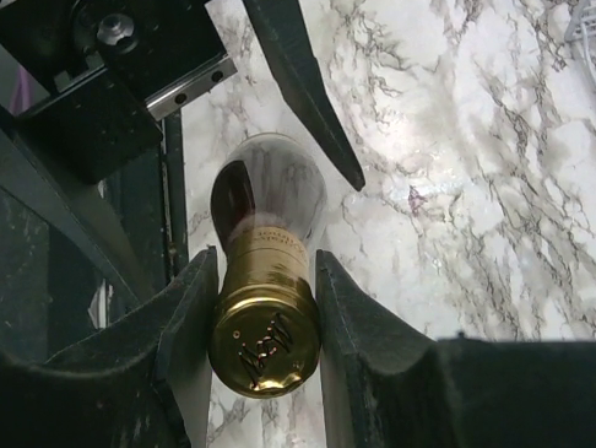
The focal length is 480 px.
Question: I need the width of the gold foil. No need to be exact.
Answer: 1 inch or so.

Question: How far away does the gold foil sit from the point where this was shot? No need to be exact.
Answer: 5 inches from the camera.

